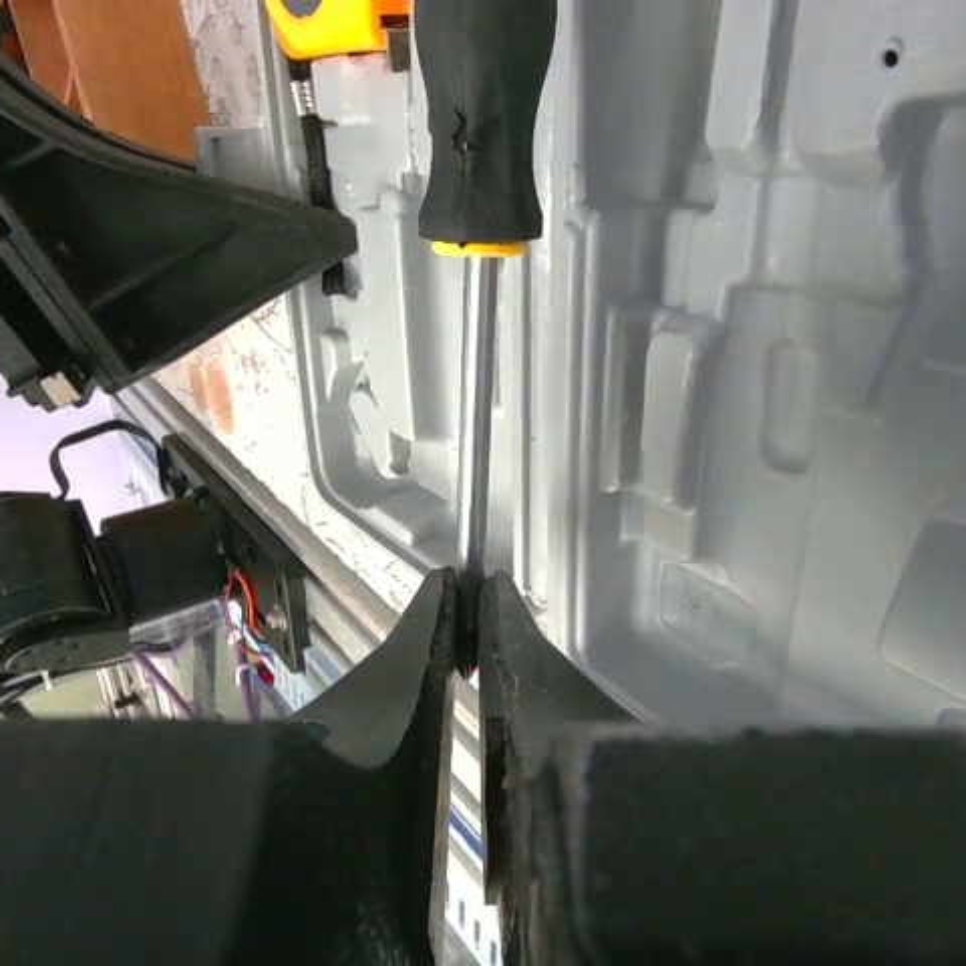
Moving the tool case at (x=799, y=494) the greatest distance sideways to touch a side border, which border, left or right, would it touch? Left.
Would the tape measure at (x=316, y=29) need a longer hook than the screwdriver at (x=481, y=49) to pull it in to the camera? Yes.
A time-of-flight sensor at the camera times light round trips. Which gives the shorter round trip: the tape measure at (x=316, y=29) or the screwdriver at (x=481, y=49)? The screwdriver.
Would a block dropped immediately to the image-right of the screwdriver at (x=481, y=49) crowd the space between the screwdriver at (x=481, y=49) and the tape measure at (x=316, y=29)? No.
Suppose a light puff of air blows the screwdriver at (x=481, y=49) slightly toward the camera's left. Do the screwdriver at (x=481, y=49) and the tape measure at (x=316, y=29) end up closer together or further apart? Closer together.
